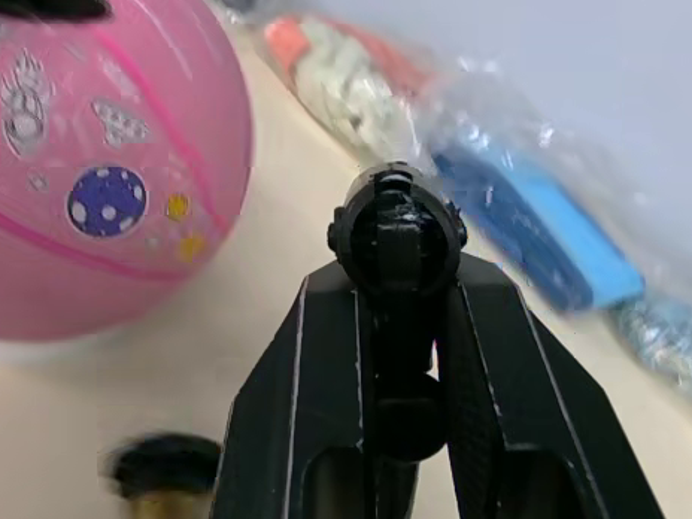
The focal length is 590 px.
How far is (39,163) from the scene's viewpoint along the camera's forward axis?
0.579 ft

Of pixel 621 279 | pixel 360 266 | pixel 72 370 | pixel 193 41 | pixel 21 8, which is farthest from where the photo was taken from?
pixel 621 279

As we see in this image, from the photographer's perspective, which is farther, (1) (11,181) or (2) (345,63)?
(2) (345,63)

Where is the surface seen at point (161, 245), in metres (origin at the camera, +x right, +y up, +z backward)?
(-0.067, 0.005, -0.213)

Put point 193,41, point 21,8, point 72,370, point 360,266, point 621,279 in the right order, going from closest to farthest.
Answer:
1. point 360,266
2. point 21,8
3. point 193,41
4. point 72,370
5. point 621,279

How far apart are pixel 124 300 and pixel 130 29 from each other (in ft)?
0.325

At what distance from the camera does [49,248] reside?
0.189 m

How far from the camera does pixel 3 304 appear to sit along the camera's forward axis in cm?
20.1

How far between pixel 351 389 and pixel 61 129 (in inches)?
6.03

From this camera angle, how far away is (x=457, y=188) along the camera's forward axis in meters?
0.539

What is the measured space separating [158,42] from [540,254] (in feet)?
1.257

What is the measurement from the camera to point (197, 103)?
20.8 cm

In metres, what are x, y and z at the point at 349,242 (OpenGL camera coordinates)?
(0.000, 0.002, -0.081)

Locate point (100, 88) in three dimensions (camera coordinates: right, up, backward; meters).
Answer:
(-0.078, 0.054, -0.181)

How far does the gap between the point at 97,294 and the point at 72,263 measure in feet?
0.066

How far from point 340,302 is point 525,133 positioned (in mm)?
609

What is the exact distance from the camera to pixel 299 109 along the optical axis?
1.770 feet

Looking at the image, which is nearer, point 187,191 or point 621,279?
point 187,191

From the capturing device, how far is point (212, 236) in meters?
0.234

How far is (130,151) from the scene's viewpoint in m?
0.191

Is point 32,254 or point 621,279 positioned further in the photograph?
point 621,279

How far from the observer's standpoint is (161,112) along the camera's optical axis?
0.196 m

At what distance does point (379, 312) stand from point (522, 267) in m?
0.456
